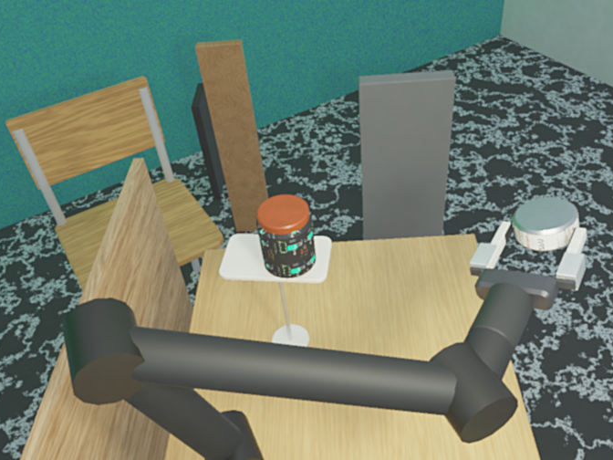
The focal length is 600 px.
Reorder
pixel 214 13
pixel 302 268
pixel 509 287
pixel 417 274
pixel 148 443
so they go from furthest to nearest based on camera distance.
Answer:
pixel 214 13 → pixel 417 274 → pixel 148 443 → pixel 302 268 → pixel 509 287

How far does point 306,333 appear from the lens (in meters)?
1.183

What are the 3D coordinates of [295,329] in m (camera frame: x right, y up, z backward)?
(-0.022, -0.196, -1.194)

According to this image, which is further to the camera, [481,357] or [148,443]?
[148,443]

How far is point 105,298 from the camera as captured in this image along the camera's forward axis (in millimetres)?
635

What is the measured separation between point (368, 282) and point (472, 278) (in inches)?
8.70

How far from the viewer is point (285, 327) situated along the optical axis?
1.200 meters

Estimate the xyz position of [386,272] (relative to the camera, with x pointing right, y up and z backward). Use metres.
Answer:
(0.172, -0.092, -1.295)

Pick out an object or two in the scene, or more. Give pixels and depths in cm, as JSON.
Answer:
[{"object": "jar", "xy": [286, 236], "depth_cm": 91.7}, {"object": "can", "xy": [545, 224], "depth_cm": 80.1}]

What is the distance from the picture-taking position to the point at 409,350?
1.141 metres

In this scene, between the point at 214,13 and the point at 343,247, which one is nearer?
the point at 343,247

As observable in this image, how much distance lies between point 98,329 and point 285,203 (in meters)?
0.413

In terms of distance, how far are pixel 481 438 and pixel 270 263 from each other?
0.440m

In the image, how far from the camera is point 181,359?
60.4 cm

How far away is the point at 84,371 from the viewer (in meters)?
0.576

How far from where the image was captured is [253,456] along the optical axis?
2.605 ft

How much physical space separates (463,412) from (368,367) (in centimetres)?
10.6

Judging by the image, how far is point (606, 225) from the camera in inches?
95.72
